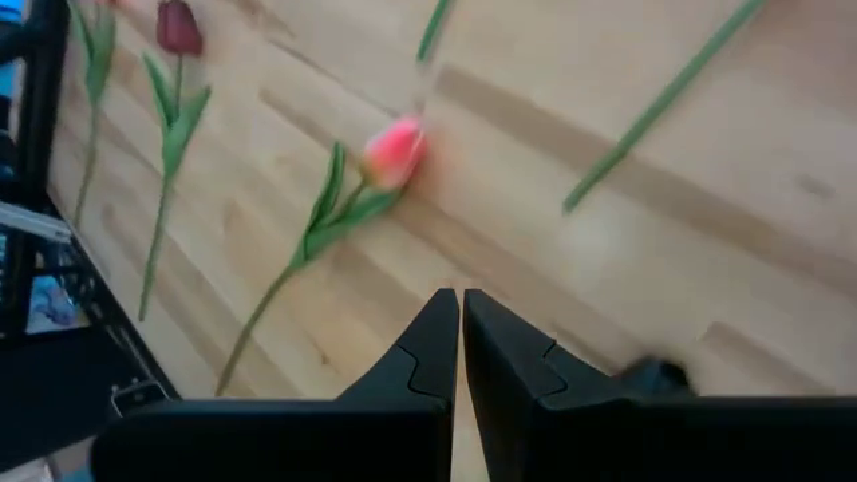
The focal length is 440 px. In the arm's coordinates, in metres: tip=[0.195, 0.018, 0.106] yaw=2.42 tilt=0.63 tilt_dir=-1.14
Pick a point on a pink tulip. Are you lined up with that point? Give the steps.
Pink tulip: at (397, 147)
Going straight down, the gripper lands at: (589, 251)
Error right in the image ≈ -0.097 m
Error up in the image ≈ 0.052 m
Image right, in the arm's axes = (cos(yaw), sin(yaw)) = (cos(2.42), sin(2.42)) = (-0.751, 0.661)
Image up, in the arm's axes = (-sin(yaw), cos(yaw)) = (-0.661, -0.751)
Move = error right * image right + error up * image up = -0.097 * (-0.751, 0.661) + 0.052 * (-0.661, -0.751) = (0.038, -0.103) m
Goal = tip + move = (0.195, 0.018) + (0.038, -0.103) = (0.233, -0.085) m
Length of the move = sqrt(0.038^2 + (-0.103)^2) = 0.110 m
Lined up (within 0.02 m)? 0.110 >= 0.02, so no
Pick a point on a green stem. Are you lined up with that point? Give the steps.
Green stem: at (676, 86)
Going straight down, the gripper lands at: (589, 251)
Error right in the image ≈ 0.032 m
Error up in the image ≈ 0.075 m
Image right, in the arm's axes = (cos(yaw), sin(yaw)) = (cos(2.42), sin(2.42)) = (-0.751, 0.661)
Image up, in the arm's axes = (-sin(yaw), cos(yaw)) = (-0.661, -0.751)
Move = error right * image right + error up * image up = 0.032 * (-0.751, 0.661) + 0.075 * (-0.661, -0.751) = (-0.074, -0.035) m
Goal = tip + move = (0.195, 0.018) + (-0.074, -0.035) = (0.121, -0.017) m
Length of the move = sqrt((-0.074)^2 + (-0.035)^2) = 0.082 m
Lined up (within 0.02 m)? 0.082 >= 0.02, so no
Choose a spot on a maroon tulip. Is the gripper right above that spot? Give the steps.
Maroon tulip: at (180, 38)
Going straight down, the gripper lands at: (589, 251)
Error right in the image ≈ -0.343 m
Error up in the image ≈ 0.157 m
Image right, in the arm's axes = (cos(yaw), sin(yaw)) = (cos(2.42), sin(2.42)) = (-0.751, 0.661)
Image up, in the arm's axes = (-sin(yaw), cos(yaw)) = (-0.661, -0.751)
Move = error right * image right + error up * image up = -0.343 * (-0.751, 0.661) + 0.157 * (-0.661, -0.751) = (0.154, -0.345) m
Goal = tip + move = (0.195, 0.018) + (0.154, -0.345) = (0.349, -0.327) m
Length of the move = sqrt(0.154^2 + (-0.345)^2) = 0.378 m
Lined up (within 0.02 m)? 0.378 >= 0.02, so no
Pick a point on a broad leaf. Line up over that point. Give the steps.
Broad leaf: at (182, 127)
Going straight down, the gripper lands at: (589, 251)
Error right in the image ≈ -0.371 m
Error up in the image ≈ 0.084 m
Image right, in the arm's axes = (cos(yaw), sin(yaw)) = (cos(2.42), sin(2.42)) = (-0.751, 0.661)
Image up, in the arm's axes = (-sin(yaw), cos(yaw)) = (-0.661, -0.751)
Move = error right * image right + error up * image up = -0.371 * (-0.751, 0.661) + 0.084 * (-0.661, -0.751) = (0.223, -0.308) m
Goal = tip + move = (0.195, 0.018) + (0.223, -0.308) = (0.418, -0.290) m
Length of the move = sqrt(0.223^2 + (-0.308)^2) = 0.380 m
Lined up to begin with (within 0.02 m)? 0.380 >= 0.02, so no
